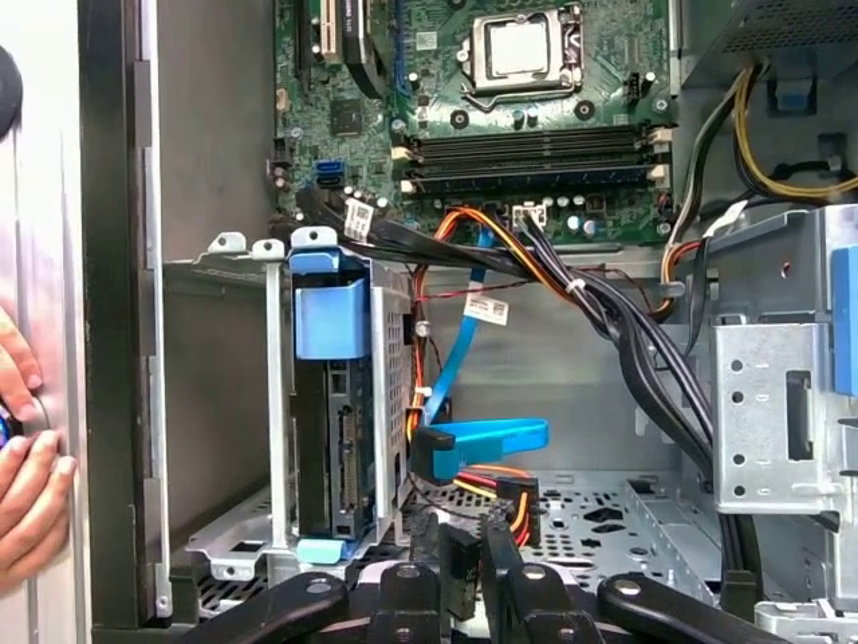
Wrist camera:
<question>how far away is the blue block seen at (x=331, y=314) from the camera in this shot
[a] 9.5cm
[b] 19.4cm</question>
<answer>b</answer>
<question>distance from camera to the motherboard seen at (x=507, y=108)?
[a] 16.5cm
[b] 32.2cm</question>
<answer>b</answer>
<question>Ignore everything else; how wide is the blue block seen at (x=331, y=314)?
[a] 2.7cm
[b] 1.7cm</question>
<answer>a</answer>
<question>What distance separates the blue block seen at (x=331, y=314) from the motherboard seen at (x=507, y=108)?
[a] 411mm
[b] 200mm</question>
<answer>b</answer>
